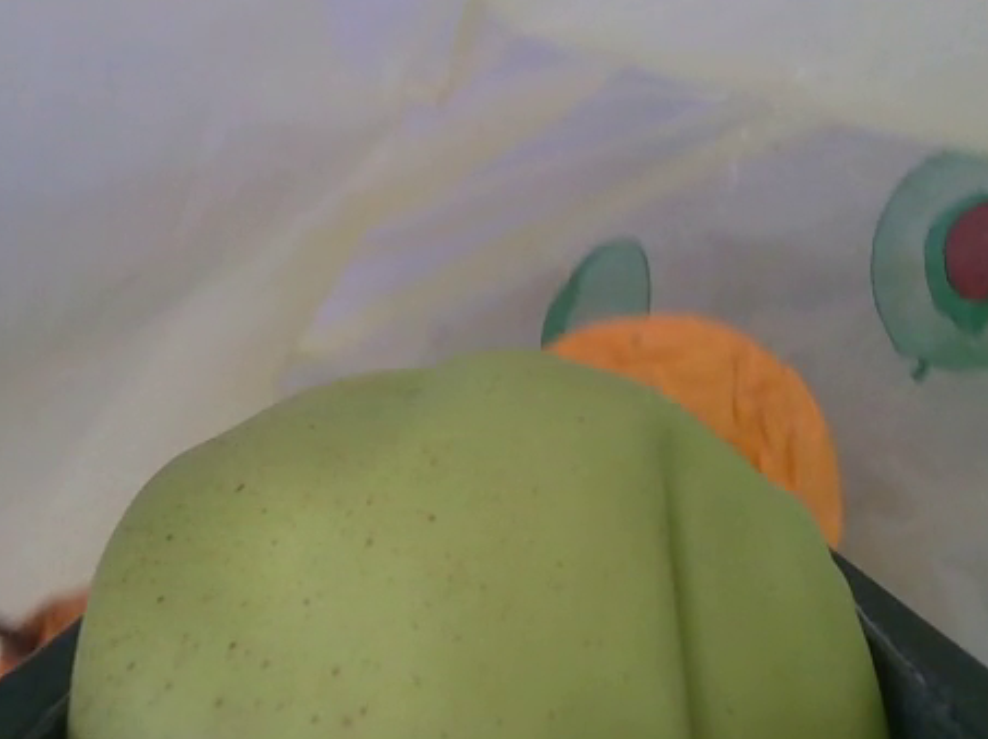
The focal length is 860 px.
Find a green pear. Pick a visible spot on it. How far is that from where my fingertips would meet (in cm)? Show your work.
Where the fingertips would meet: pixel (497, 576), depth ~ 9.5 cm
Green pear: pixel (472, 591), depth ~ 6.6 cm
Ahead = object depth - fingertip depth = 6.6 - 9.5 = -2.9 cm
Right of the fingertips ~ -0.3 cm
Down from the fingertips ~ -0.9 cm
Total distance = sqrt(ahead**2 + right**2 + down**2) = sqrt((-2.9)**2 + (-0.3)**2 + (-0.9)**2) = 3.1 cm
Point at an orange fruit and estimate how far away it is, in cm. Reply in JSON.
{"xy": [723, 395], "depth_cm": 15.9}
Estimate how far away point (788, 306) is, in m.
0.211
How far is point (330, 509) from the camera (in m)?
0.070
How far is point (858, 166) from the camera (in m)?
0.228
